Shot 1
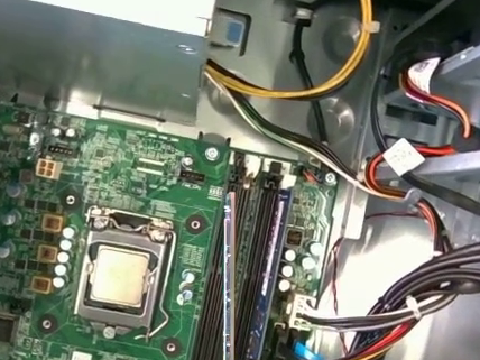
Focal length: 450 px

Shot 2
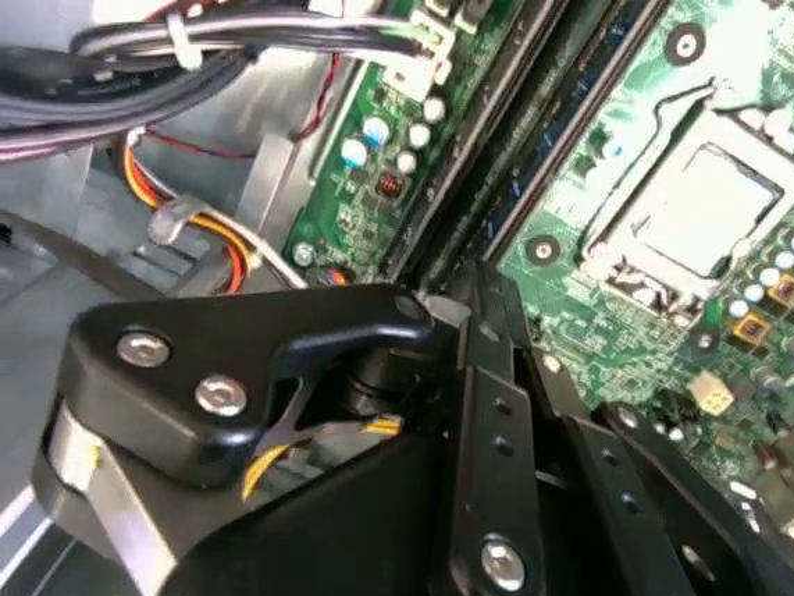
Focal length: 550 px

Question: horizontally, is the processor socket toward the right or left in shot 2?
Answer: right

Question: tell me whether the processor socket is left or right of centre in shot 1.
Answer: left

